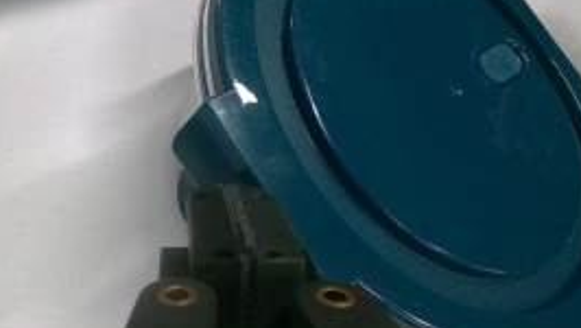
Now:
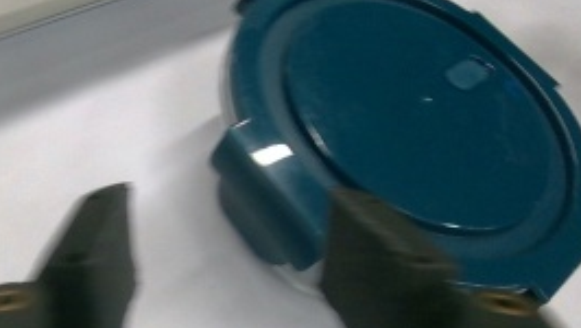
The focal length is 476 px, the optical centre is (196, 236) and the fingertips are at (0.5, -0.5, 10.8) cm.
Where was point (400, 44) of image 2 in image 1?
[428, 11]
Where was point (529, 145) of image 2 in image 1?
[561, 166]
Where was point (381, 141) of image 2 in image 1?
[401, 142]
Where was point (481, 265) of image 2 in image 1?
[499, 320]
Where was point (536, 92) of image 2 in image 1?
[568, 99]
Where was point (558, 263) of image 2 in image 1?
out of view
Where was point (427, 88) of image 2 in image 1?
[455, 76]
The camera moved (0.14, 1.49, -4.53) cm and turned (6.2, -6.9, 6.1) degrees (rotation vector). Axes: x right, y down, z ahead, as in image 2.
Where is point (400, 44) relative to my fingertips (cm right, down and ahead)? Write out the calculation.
Match in image 1: (428, 11)
Lens distortion: small
Without the rotation = (428, 11) rotated by (-6.2, 6.9, -6.1) degrees = (466, 33)
Disparity in x = 466 − 400 = 66 px
Pixels from centre = 466 − 196 = 270 px
Depth = (focal length × move right − pixels from centre × move ahead) / disparity = (476 × 0.14 − 270 × (-4.53)) / 66 = (66.64 − (-1223.1)) / 66 = 1289.74 / 66 = 19.5 cm
Right of the camera = (x − centre x) × depth / focal length = (400 − 196) × 19.5 / 476 = 8.4 cm
Down from the camera = (y − centre y) × depth / focal length = (44 − 236) × 19.5 / 476 = -7.9 cm
From the fingertips = (right, down, depth) − fingertips = (8.4, -7.9, 19.5) − (0.5, -0.5, 10.8) = (7.9, -7.4, 8.7) cm
Is that point where the fingertips would close? no
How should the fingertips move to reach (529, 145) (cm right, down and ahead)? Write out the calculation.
Match in image 1: (561, 166)
Lens distortion: small
Without the rotation = (561, 166) rotated by (-6.2, 6.9, -6.1) degrees = (647, 168)
Disparity in x = 647 − 529 = 118 px
Pixels from centre = 647 − 196 = 451 px
Depth = (focal length × move right − pixels from centre × move ahead) / disparity = (476 × 0.14 − 451 × (-4.53)) / 118 = (66.64 − (-2043.03)) / 118 = 2109.67 / 118 = 17.9 cm
Right of the camera ≈ 12.7 cm
Down from the camera ≈ -3.5 cm
From the fingertips = (right, down, depth) − fingertips = (12.7, -3.5, 17.9) − (0.5, -0.5, 10.8) = (12.2, -3.0, 7.1) cm
Is that point where the fingertips would close? no
